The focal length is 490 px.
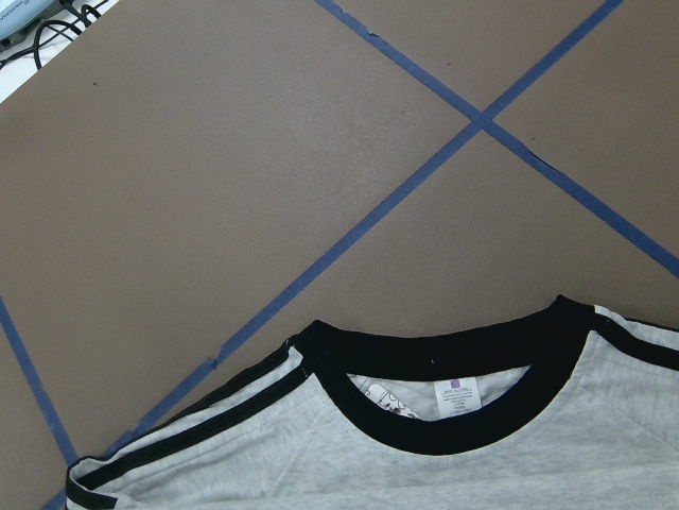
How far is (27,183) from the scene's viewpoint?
1.544 feet

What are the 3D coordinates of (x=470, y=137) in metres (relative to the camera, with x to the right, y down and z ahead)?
(0.097, -0.086, 0.366)

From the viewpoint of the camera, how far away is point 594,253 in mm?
314

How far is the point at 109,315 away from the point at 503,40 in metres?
0.382

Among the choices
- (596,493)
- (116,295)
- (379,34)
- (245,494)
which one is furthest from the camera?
(379,34)

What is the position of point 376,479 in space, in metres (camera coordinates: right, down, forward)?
(0.021, 0.138, 0.299)

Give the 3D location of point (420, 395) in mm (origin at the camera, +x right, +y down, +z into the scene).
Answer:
(50, 90, 310)

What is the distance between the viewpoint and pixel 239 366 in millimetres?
349

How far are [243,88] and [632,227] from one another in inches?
13.00

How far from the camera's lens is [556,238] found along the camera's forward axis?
323 millimetres

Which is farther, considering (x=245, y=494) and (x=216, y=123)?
(x=216, y=123)

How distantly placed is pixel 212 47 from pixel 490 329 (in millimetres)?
366

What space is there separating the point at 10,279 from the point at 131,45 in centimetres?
25.9

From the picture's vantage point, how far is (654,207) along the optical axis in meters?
0.314

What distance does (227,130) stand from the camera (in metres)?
0.429

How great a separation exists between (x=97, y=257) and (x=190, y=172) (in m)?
0.107

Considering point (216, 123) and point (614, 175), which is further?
point (216, 123)

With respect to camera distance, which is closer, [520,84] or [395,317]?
[395,317]

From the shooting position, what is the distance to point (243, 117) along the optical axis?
16.92 inches

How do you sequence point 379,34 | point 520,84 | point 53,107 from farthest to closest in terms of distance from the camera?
point 53,107, point 379,34, point 520,84

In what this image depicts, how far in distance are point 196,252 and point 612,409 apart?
30.6 centimetres

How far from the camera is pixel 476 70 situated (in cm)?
38.5

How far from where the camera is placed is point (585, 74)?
0.359m
